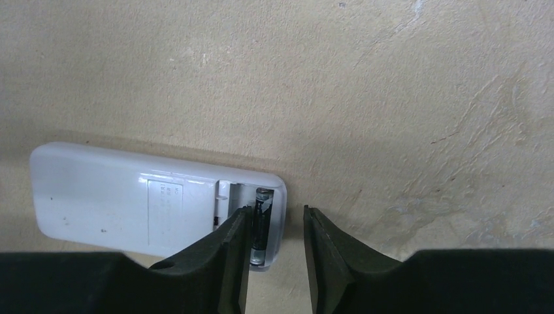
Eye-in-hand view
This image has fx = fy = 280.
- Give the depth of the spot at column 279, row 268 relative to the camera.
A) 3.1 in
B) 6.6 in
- B
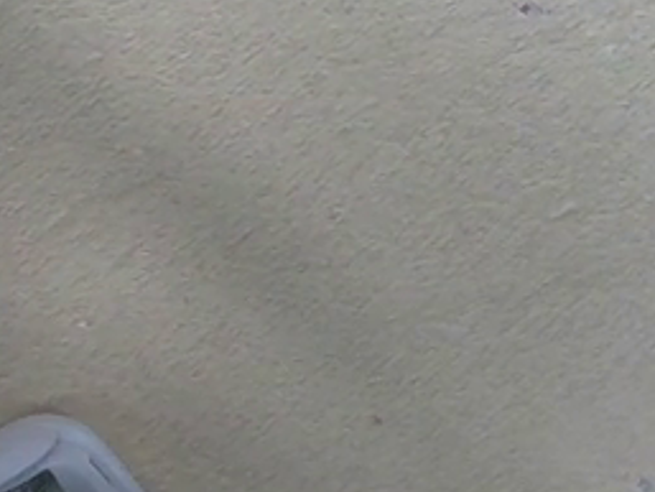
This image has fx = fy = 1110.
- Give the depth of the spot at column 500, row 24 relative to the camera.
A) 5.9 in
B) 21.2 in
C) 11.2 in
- A
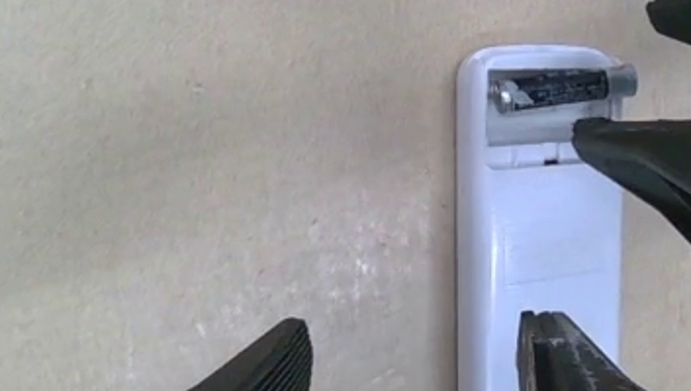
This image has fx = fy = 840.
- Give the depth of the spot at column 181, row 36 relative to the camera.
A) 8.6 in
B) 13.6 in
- A
